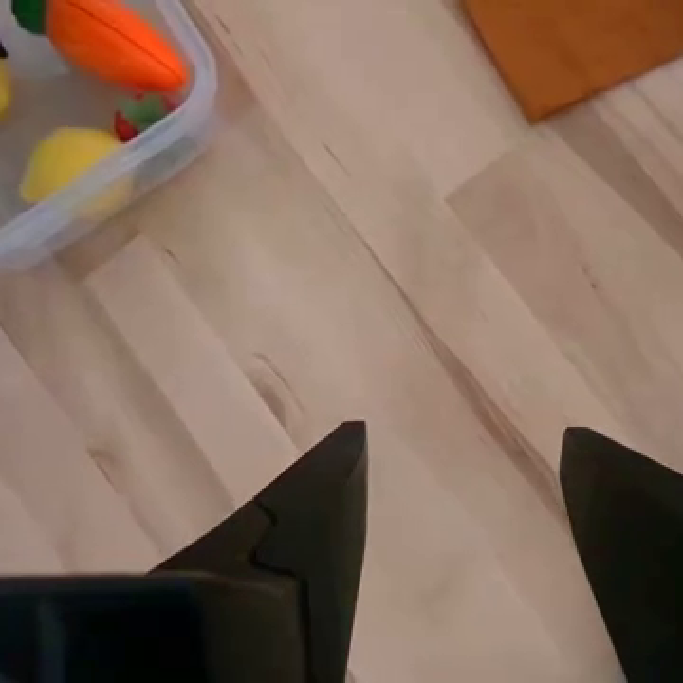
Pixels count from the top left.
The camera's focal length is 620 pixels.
Query: If the carrot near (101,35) were moved across to the opposite side of the gripper, which way would it go in the image, right or left?
Result: right
Query: To put the carrot at the image centre by sliding the object itself, should it move right or left?
Result: right
